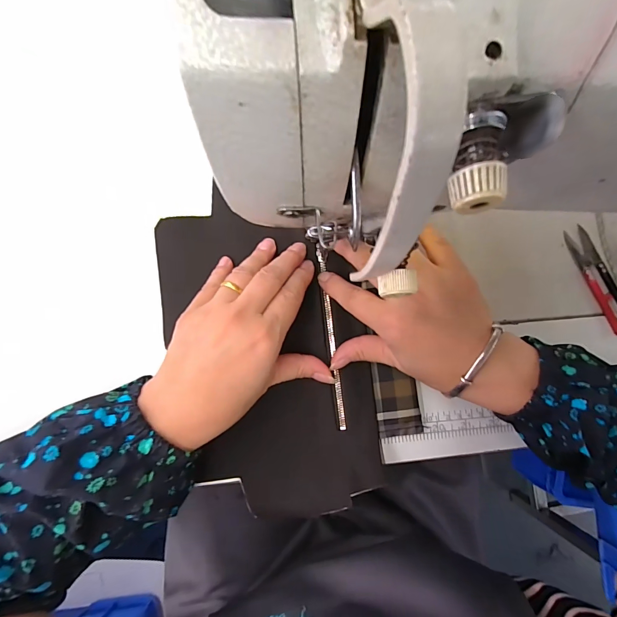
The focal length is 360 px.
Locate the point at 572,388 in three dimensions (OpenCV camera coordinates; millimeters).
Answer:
(179, 55, 221)

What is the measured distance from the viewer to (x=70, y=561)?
24.0 centimetres

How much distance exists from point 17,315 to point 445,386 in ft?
1.391

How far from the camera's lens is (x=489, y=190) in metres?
0.095

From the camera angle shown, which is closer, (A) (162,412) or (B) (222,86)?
(B) (222,86)

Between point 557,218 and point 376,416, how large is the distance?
0.238m

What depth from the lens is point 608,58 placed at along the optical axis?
0.310 ft

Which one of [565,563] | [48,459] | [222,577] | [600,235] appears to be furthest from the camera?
[565,563]

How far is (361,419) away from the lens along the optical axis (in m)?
0.288

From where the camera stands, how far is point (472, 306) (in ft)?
0.785

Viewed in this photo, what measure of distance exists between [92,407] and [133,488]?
2.36 inches

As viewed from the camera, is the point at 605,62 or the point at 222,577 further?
the point at 222,577

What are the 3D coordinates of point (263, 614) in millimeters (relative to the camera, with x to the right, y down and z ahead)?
(-34, 239, 250)

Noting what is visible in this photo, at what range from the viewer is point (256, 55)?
0.095 m

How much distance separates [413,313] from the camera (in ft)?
0.764

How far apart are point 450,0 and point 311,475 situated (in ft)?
0.951

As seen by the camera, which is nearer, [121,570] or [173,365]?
[173,365]

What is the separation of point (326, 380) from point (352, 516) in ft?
0.796

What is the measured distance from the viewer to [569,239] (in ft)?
1.024

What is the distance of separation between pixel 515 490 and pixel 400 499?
0.766m

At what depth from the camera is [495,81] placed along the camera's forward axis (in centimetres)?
9.1

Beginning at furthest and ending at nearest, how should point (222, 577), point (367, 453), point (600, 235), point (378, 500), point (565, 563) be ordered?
1. point (565, 563)
2. point (378, 500)
3. point (222, 577)
4. point (600, 235)
5. point (367, 453)

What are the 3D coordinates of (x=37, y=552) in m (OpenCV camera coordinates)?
(-0.168, 0.154, 0.218)
